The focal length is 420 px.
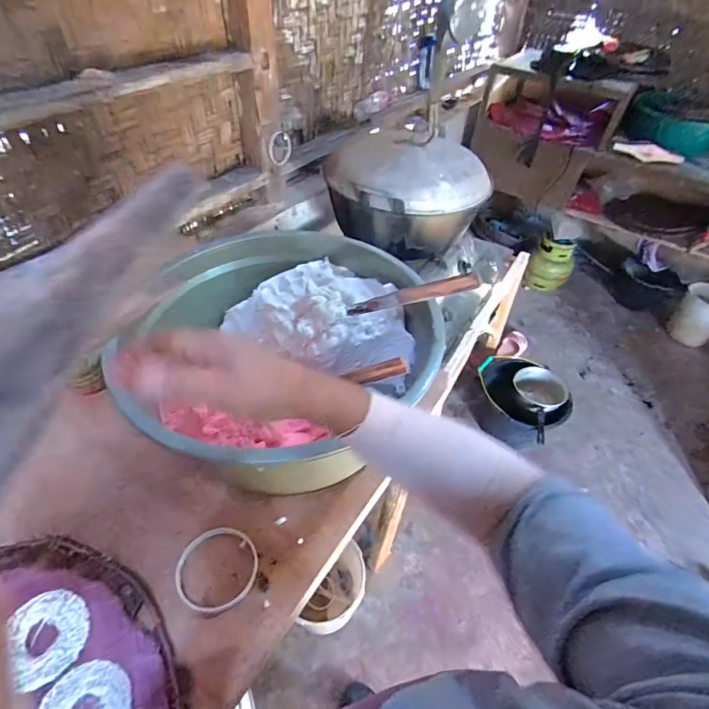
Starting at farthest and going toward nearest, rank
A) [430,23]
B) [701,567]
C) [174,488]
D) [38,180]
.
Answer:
1. [430,23]
2. [701,567]
3. [38,180]
4. [174,488]

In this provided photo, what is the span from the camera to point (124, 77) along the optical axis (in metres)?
0.808

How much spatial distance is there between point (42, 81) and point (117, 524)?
79.3 cm

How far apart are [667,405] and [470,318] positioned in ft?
3.564

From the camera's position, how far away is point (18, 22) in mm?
708

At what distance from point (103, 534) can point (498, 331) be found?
135.6 centimetres

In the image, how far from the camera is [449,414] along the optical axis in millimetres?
1632

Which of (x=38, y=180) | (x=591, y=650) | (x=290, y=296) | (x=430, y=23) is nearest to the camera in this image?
(x=591, y=650)

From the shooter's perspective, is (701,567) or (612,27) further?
(612,27)

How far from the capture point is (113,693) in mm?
397

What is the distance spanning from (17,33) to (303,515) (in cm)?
91.9

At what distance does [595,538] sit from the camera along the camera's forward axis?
0.277 m

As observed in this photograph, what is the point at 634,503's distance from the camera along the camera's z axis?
1.418 m

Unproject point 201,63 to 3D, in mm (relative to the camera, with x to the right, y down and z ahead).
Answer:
(-323, -615, 890)

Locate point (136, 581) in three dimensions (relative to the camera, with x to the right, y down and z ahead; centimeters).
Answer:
(-24.3, 25.2, 46.8)

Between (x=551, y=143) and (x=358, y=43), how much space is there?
953 mm

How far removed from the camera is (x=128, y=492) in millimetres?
545

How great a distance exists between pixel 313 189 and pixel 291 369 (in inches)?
45.73

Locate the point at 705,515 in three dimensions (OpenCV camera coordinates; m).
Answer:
(1.155, 0.529, 1.388)

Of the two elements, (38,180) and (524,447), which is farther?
(524,447)

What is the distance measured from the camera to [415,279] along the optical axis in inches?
23.73

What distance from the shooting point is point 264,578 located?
0.484m

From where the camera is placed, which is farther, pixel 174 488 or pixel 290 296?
pixel 290 296
